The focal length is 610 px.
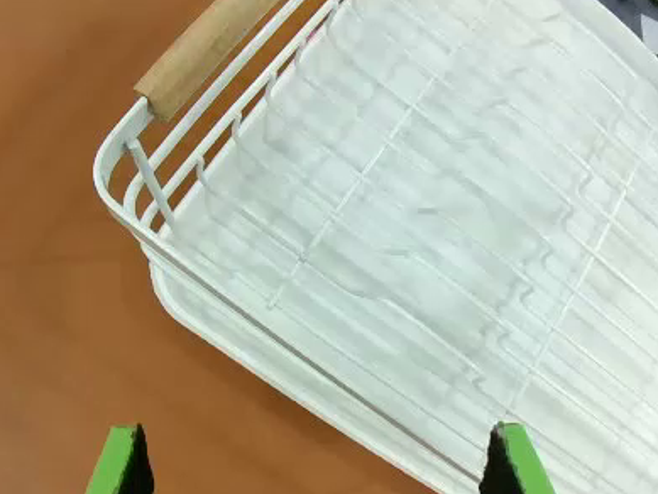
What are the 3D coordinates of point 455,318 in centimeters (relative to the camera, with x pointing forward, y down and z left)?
(31.9, 3.8, -6.7)

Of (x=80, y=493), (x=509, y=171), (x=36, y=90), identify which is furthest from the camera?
(x=509, y=171)

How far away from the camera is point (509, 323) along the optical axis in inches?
12.71

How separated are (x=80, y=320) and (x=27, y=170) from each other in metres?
0.085

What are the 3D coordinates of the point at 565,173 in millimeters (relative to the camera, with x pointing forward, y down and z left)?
(342, -44, -139)

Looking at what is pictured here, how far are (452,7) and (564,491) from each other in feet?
0.960

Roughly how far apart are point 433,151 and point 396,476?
175mm

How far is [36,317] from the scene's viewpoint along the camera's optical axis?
0.285m

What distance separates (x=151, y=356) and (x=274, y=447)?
7.7cm

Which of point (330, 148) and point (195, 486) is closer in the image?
point (195, 486)

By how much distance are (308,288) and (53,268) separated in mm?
132

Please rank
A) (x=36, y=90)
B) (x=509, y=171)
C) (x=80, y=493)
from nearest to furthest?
(x=80, y=493) → (x=36, y=90) → (x=509, y=171)

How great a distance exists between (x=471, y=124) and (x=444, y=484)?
7.82 inches

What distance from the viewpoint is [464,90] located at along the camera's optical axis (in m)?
0.338

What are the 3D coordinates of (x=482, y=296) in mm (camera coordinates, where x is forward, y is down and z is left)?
(323, 27, -83)

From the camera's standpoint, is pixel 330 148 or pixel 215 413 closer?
pixel 215 413

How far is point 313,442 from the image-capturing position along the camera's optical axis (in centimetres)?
29.9

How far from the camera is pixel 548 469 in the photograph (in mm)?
316

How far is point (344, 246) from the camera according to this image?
1.032 ft

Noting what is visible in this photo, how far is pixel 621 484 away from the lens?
321 millimetres

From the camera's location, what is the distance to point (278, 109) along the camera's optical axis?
0.319m

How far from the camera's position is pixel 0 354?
0.279 meters

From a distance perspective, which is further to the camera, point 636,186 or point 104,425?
point 636,186
